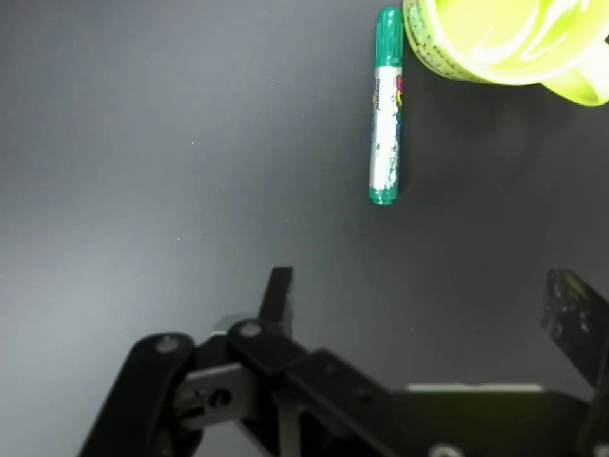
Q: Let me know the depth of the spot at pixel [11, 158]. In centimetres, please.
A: The spot at pixel [11, 158] sits about 33.6 cm away.
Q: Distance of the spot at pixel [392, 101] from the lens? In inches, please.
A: It's 11.1 in away.
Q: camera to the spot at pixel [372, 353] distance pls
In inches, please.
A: I'd estimate 14.4 in.
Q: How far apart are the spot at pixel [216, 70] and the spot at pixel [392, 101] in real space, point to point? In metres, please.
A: It comes to 0.115 m.
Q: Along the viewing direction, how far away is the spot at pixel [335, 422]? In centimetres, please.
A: The camera is 8.2 cm from the spot at pixel [335, 422].
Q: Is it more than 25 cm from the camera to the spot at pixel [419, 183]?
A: yes
